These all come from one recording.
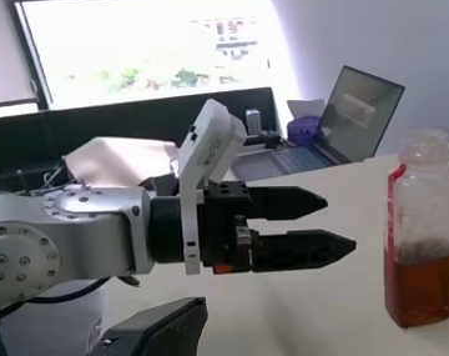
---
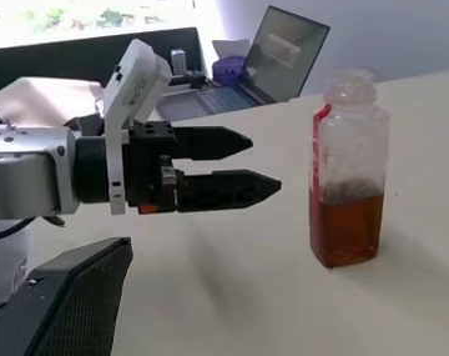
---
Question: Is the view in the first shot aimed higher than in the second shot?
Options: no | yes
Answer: yes

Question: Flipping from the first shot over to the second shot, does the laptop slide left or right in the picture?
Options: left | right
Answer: left

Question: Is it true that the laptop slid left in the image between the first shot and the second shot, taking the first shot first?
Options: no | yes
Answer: yes

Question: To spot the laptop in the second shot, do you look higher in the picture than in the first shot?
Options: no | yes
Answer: yes

